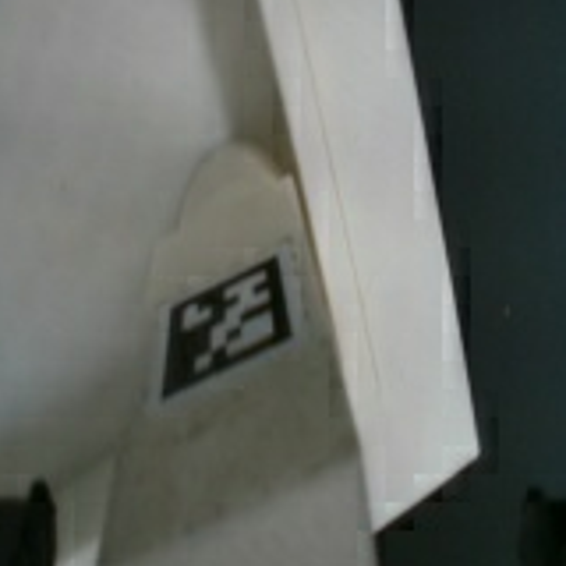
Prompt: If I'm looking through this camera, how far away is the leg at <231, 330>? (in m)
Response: About 0.09 meters.

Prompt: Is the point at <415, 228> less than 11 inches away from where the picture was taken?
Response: yep

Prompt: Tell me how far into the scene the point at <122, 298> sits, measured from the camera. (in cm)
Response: It's about 15 centimeters away.

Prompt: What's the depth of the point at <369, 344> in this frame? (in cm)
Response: Close to 13 centimeters.

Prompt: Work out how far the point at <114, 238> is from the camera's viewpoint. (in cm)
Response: Estimated at 15 centimeters.

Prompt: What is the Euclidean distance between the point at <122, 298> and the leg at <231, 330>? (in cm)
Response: That's roughly 8 centimeters.

